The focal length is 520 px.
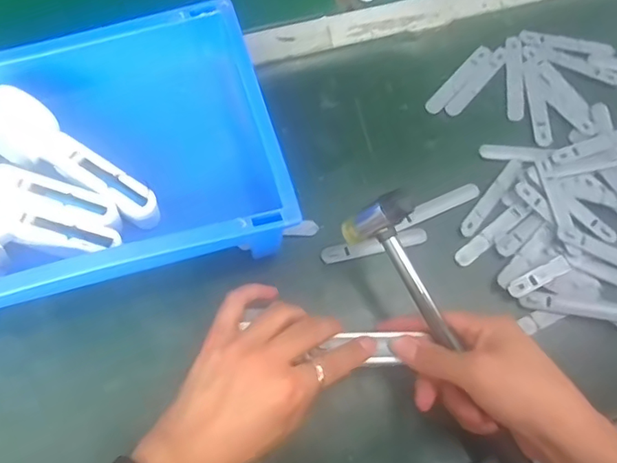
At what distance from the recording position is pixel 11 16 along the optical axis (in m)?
0.683

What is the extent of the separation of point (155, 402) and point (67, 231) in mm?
154

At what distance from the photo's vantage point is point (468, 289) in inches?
18.40

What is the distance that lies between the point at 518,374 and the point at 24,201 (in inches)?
14.71

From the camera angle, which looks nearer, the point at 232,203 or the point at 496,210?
the point at 232,203

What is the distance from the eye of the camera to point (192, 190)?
456 millimetres

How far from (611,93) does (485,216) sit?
0.629 ft

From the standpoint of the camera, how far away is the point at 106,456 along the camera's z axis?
15.34 inches

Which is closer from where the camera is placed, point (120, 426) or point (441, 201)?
point (120, 426)

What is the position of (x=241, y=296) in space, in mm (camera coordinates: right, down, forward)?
(-52, 48, 384)

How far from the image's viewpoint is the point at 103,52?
1.444 feet

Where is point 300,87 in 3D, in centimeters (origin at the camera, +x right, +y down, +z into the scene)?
(-1.0, -14.0, 52.0)

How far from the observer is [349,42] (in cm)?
56.0

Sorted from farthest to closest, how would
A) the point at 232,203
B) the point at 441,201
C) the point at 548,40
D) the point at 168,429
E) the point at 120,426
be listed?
the point at 548,40 → the point at 441,201 → the point at 232,203 → the point at 120,426 → the point at 168,429

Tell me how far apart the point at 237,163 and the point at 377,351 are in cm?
19.9

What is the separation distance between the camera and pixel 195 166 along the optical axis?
46.1 centimetres

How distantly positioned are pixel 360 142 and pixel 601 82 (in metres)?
0.249

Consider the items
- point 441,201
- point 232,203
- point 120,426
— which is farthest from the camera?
point 441,201

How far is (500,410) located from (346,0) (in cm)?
43.7

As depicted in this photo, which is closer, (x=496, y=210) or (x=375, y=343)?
(x=375, y=343)

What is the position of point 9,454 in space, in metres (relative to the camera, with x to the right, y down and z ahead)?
(-0.242, 0.179, 0.392)

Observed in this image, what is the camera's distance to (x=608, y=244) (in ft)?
1.598

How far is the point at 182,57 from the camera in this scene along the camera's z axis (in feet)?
1.483
